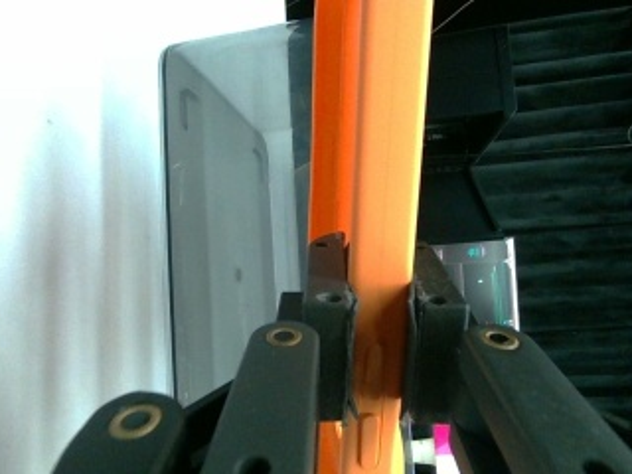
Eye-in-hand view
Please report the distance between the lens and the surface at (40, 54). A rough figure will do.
130 mm
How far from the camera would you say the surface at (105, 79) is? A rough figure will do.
160 mm
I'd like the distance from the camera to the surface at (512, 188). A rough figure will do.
1869 mm
